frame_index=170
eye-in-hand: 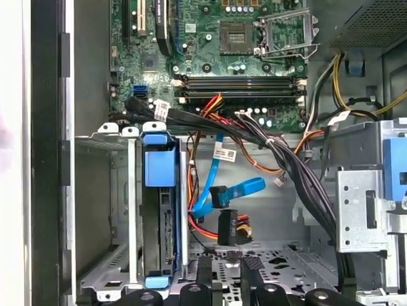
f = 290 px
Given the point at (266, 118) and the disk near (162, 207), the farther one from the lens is the point at (266, 118).
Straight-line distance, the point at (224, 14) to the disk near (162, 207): 10.5 inches.
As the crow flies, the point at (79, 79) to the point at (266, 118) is 8.4 inches.
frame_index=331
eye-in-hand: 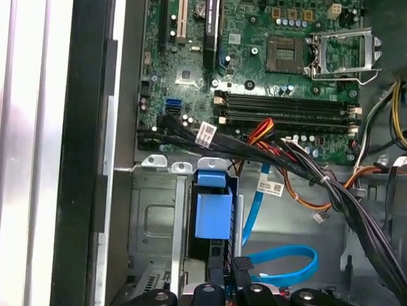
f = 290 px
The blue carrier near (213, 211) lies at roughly 6.6 inches from the camera.
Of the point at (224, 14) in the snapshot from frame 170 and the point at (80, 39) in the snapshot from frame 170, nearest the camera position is the point at (80, 39) in the snapshot from frame 170.
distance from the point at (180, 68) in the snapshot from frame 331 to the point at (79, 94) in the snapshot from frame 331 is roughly 7.0 inches
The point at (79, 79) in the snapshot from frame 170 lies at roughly 9.9 inches from the camera.
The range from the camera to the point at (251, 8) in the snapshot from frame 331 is 12.7 inches.
